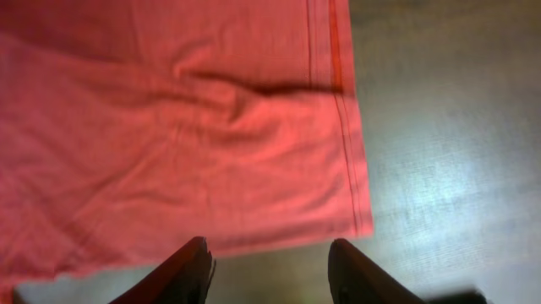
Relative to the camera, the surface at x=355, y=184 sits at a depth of 279 millimetres.
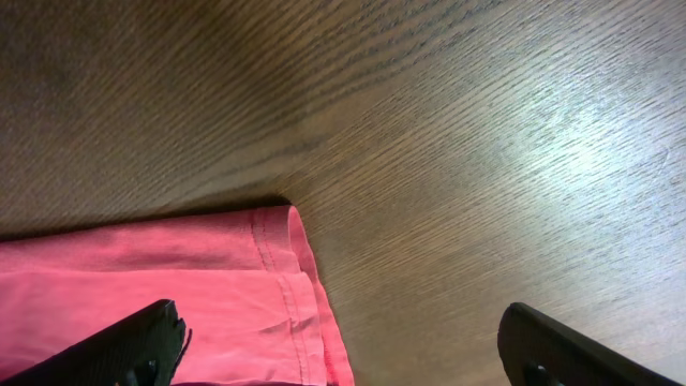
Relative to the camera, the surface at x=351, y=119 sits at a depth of 154 millimetres.
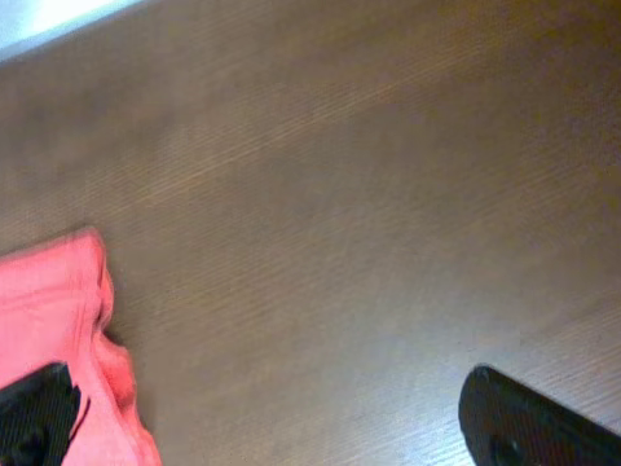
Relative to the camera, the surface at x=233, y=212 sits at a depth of 278 millimetres.
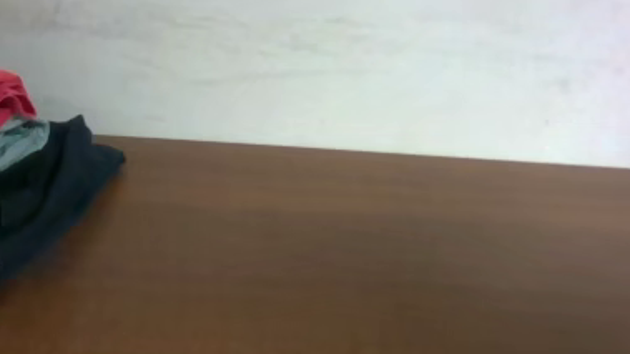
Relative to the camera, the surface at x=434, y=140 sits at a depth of 668 millimetres.
